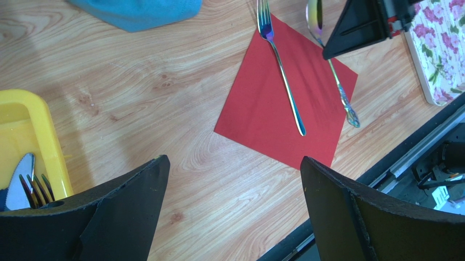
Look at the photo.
(1) would 60 millimetres of forward travel leave the gripper short of the red napkin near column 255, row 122
True or false?
Solution: True
(2) would 600 millimetres of forward travel leave the gripper short of the fork near column 263, row 15
True or false?
Solution: False
(3) how much left or right till im lined up with the fork near column 263, row 15
Report lengths in mm. A rough figure will do. Write numbers in words.
Solution: Forty millimetres to the right
(4) Does the end effector need a leftward or rightward shift to align with the red napkin?
Solution: Right
